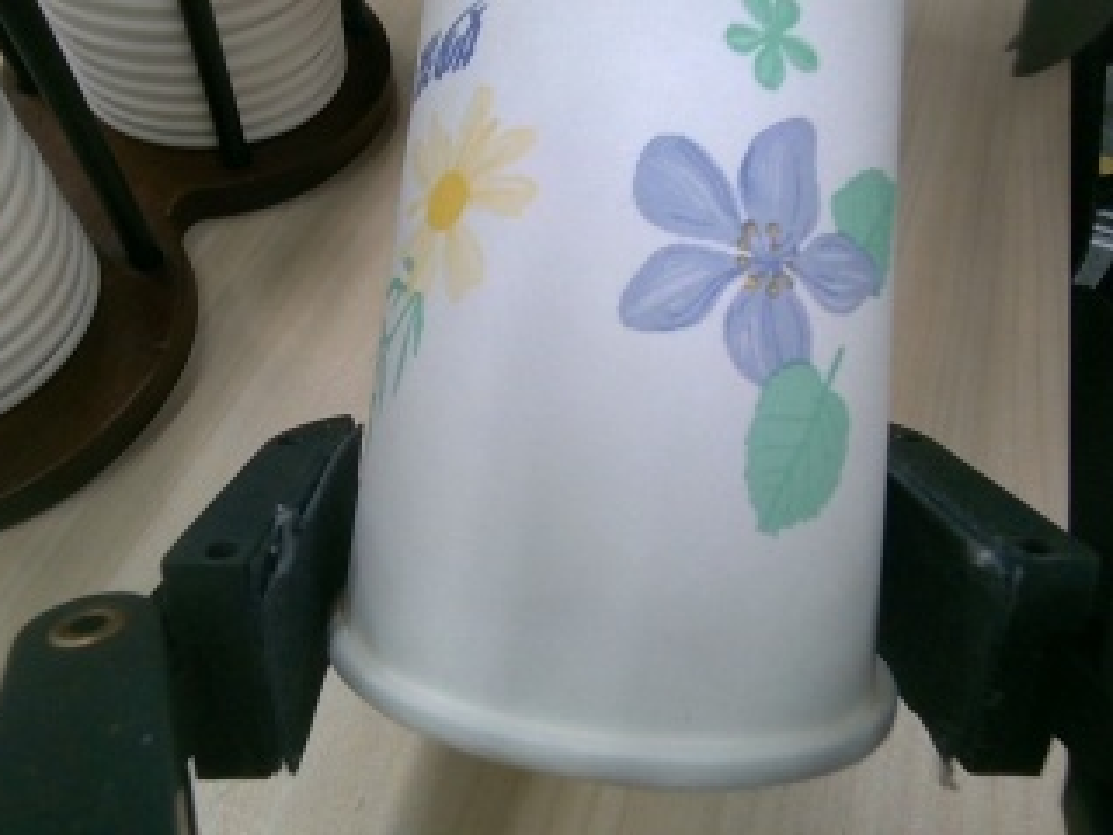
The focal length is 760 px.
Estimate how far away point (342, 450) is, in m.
0.082
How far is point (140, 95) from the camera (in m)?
0.183
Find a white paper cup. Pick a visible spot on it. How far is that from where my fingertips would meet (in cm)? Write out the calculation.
Where the fingertips would meet: at (587, 461), depth: about 11.2 cm
White paper cup: at (617, 380), depth: about 5.5 cm
Ahead = object depth - fingertip depth = 5.5 - 11.2 = -5.7 cm
Right of the fingertips: about -0.3 cm
Down from the fingertips: about -0.9 cm
Straight-line distance = sqrt(ahead^2 + right^2 + down^2) = sqrt((-5.7)^2 + (-0.3)^2 + (-0.9)^2) = 5.8 cm
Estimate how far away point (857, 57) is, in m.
0.061
